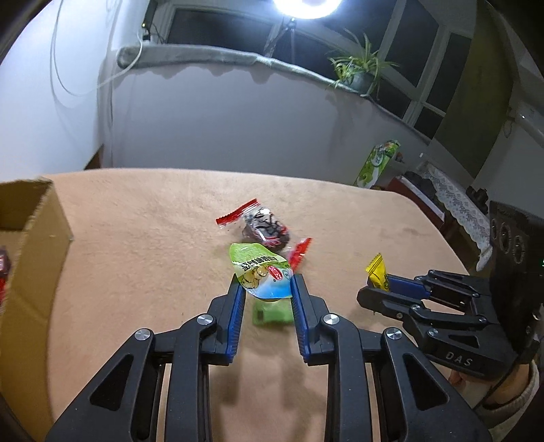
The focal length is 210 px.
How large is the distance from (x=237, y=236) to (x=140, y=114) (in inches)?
22.94

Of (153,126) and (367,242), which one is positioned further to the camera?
(153,126)

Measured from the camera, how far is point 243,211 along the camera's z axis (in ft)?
0.686

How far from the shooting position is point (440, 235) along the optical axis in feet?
1.222

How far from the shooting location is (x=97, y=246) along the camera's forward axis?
14.8 cm

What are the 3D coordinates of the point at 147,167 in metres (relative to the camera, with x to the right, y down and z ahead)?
(-0.424, -0.207, 0.627)

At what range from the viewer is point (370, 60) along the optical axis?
21.97 inches

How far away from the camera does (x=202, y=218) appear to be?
0.706ft

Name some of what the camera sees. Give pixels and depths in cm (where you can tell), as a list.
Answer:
- bright round lamp (307, 6)
- grey cloth (203, 57): 43.6 cm
- pale half-wall (221, 129): 62.1 cm
- lace cloth (456, 201)
- tan-covered counter (142, 217): 19.0 cm
- green carton (375, 163): 87.1 cm

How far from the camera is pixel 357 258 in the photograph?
24.2cm

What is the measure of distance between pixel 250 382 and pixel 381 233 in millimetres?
289

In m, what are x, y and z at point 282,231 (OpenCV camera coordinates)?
(0.013, 0.004, 0.193)

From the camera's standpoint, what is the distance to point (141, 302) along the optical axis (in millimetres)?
132

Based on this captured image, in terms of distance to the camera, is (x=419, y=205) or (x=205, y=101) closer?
(x=205, y=101)

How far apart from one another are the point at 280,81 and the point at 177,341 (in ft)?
2.347

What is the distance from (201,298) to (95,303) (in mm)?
91

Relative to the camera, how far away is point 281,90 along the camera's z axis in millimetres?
581

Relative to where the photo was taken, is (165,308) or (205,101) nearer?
(165,308)
